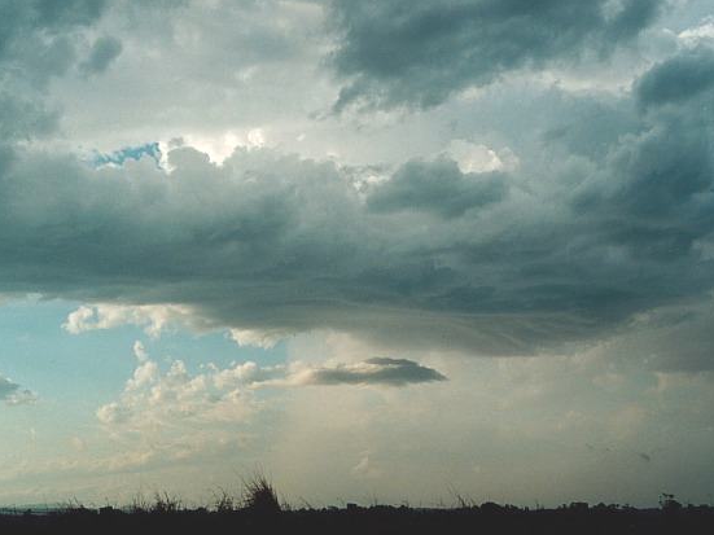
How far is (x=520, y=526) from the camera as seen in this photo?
20.0m

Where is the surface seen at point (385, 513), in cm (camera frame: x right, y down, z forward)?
(80, 698, 2299)

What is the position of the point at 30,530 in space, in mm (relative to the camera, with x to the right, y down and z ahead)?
(-9770, 7877, 24076)

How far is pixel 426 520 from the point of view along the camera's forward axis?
839 inches

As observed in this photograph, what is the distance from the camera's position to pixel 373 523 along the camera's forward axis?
829 inches

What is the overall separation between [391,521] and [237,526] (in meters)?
4.07

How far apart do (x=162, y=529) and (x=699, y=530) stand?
1354cm

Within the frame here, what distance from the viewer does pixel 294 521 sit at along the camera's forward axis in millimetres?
22066

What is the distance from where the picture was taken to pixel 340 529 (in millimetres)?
20406

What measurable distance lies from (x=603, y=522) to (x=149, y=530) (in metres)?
11.8

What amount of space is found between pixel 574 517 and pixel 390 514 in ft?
16.3

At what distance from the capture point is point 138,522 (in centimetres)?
2262

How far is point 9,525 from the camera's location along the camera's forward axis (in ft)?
91.4

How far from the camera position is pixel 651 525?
68.0 feet

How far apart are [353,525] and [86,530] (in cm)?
760

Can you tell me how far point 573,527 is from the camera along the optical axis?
64.4 feet

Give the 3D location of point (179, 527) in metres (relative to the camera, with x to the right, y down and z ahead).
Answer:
(-4.70, 6.90, 21.39)

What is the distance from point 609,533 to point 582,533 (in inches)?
25.2
